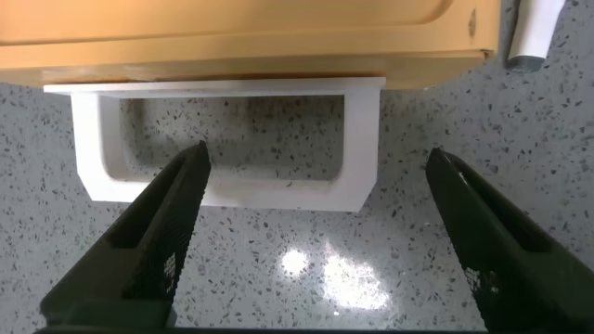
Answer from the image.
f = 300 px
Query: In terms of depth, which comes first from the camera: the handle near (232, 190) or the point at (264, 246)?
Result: the handle near (232, 190)
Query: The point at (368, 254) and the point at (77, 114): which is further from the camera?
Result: the point at (368, 254)
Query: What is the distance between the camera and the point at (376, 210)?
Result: 17.3 centimetres
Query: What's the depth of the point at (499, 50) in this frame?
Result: 15.5 centimetres
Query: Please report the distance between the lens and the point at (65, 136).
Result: 19.6 centimetres
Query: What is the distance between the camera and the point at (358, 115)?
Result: 12.6 centimetres
